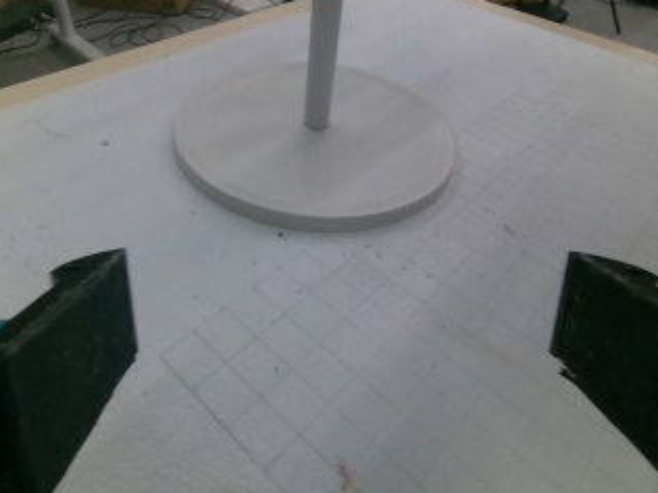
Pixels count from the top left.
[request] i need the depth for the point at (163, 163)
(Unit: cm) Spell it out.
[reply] Thirty-one centimetres
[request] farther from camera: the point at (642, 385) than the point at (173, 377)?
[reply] No
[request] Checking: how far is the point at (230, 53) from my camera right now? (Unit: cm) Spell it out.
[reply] Forty-three centimetres
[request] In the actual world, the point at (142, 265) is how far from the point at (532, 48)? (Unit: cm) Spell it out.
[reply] Forty-nine centimetres
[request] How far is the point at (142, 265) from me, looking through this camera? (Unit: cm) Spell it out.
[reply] Twenty-four centimetres
